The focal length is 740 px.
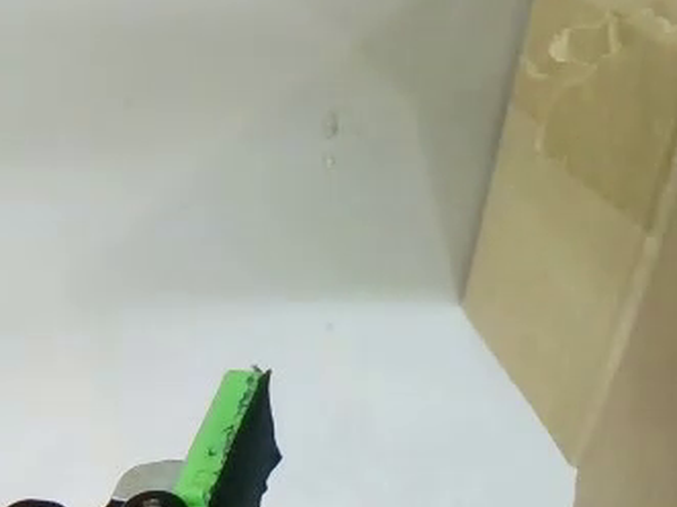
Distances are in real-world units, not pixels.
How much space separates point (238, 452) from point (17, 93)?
15.7cm

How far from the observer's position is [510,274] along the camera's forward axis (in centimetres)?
26.0

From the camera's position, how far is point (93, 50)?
224 millimetres

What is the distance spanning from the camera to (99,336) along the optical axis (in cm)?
27.9

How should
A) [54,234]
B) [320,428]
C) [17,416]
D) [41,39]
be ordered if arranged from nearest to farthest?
[41,39], [54,234], [17,416], [320,428]

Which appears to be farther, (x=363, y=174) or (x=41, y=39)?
(x=363, y=174)

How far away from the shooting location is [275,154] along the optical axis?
10.32 inches

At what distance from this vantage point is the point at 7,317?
0.863 feet

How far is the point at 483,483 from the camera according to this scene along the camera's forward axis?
15.87 inches

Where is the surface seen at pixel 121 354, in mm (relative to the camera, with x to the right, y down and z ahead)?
(-87, 41, 287)

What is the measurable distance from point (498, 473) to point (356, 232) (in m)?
0.193

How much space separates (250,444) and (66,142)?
0.486ft

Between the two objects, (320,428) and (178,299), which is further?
(320,428)

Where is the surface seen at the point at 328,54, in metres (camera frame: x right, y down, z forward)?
(-0.004, -0.068, 0.248)

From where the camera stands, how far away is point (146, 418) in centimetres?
30.6

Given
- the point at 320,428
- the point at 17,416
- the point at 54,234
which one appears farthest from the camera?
the point at 320,428

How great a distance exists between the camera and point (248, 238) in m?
0.277

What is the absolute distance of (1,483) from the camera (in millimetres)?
303

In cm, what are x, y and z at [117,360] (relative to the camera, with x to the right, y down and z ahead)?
(-8.9, 4.3, 28.8)

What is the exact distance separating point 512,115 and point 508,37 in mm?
30

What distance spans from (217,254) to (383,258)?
68 millimetres

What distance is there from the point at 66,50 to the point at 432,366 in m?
0.213

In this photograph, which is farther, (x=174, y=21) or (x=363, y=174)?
(x=363, y=174)
